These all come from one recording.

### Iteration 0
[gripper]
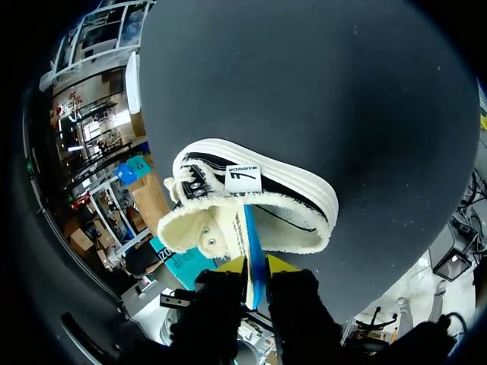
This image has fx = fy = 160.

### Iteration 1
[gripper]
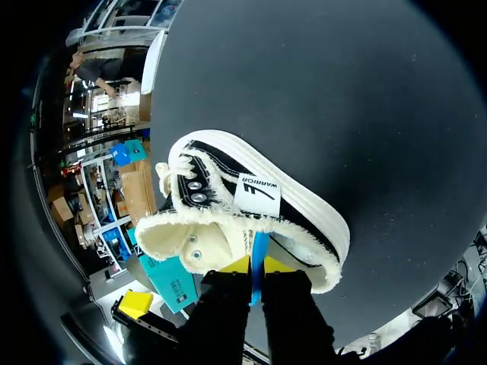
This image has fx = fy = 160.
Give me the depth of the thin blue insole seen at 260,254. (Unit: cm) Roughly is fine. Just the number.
10
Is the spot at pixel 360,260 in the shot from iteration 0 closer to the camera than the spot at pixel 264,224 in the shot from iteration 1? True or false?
False
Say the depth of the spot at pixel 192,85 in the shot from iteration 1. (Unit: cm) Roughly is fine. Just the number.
21
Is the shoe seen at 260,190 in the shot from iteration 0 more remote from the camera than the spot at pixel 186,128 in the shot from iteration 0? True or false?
False
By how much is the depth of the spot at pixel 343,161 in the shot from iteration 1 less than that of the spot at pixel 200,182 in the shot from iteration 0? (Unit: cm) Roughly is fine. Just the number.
5
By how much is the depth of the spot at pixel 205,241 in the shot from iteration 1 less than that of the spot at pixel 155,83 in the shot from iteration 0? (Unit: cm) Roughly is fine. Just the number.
11
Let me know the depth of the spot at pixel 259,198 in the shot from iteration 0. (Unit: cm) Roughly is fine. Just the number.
14
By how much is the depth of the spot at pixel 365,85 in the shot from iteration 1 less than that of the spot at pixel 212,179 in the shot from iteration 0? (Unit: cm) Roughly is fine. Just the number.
8
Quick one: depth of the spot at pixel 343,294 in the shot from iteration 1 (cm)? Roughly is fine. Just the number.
14
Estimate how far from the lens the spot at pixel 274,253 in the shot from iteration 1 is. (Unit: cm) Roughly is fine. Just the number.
15
